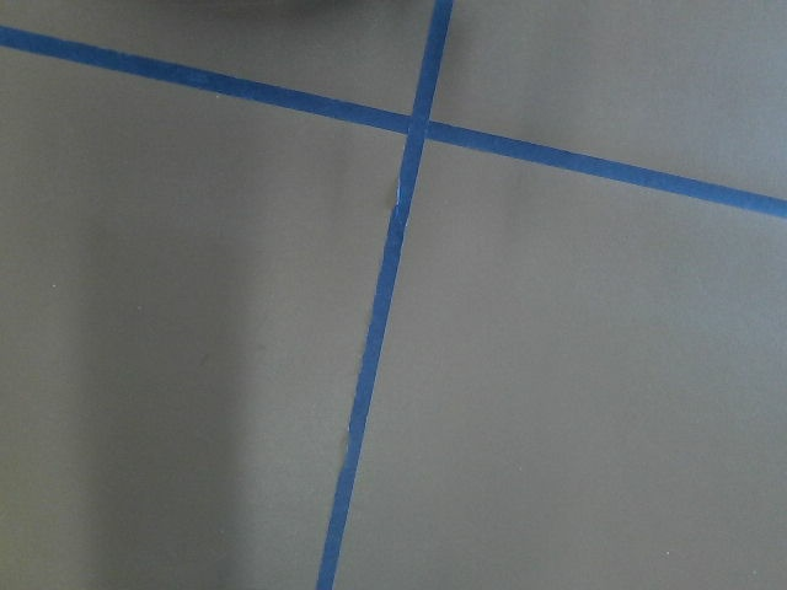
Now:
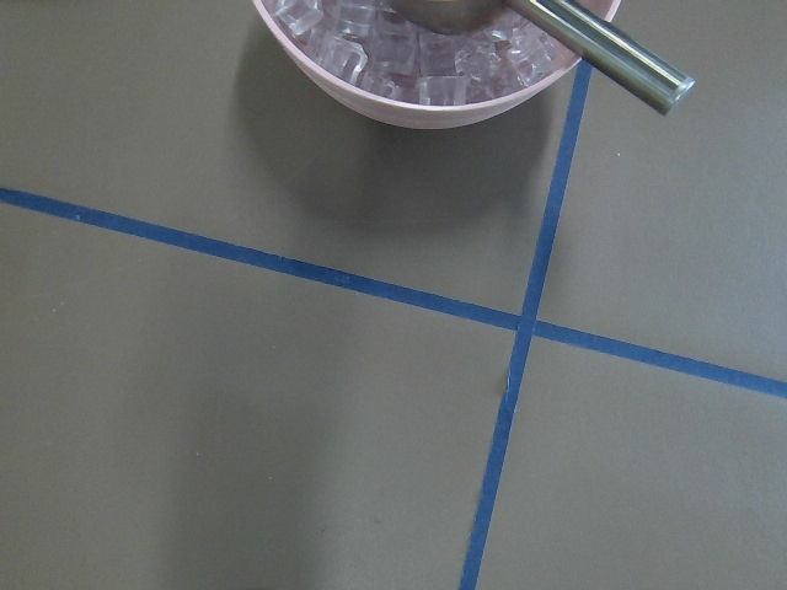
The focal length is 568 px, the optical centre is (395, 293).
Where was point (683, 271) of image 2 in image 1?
[600, 56]
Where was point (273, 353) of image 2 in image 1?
[126, 170]
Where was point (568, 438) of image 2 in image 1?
[466, 252]
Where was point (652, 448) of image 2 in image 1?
[556, 259]
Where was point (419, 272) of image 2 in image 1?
[290, 66]
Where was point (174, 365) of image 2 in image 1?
[11, 189]
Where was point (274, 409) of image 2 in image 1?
[135, 234]
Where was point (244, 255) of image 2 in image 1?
[74, 52]
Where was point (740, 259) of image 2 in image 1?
[668, 40]
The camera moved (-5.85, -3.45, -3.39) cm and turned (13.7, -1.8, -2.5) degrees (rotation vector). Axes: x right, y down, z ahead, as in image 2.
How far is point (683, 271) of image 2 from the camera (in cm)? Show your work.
Match in image 1: (600, 56)
Lens distortion: small
Without the rotation = (600, 56) rotated by (-13.7, 1.8, 2.5) degrees = (613, 211)
Shift in x = 613 - 683 = -70 px
Pixels from centre = 613 - 395 = 218 px
Depth = (focal length · move right - pixels from centre · move ahead) / shift = (568 · (-5.85) - 218 · (-3.39)) / (-70) = (-3322.8 - (-739.02)) / (-70) = -2583.78 / (-70) = 36.9 cm
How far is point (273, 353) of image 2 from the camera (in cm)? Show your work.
Match in image 1: (126, 170)
Lens distortion: small
Without the rotation = (126, 170) rotated by (-13.7, 1.8, 2.5) degrees = (156, 298)
Shift in x = 156 - 273 = -117 px
Pixels from centre = 156 - 395 = -239 px
Depth = (focal length · move right - pixels from centre · move ahead) / shift = (568 · (-5.85) - (-239) · (-3.39)) / (-117) = (-3322.8 - 810.21) / (-117) = -4133.01 / (-117) = 35.3 cm
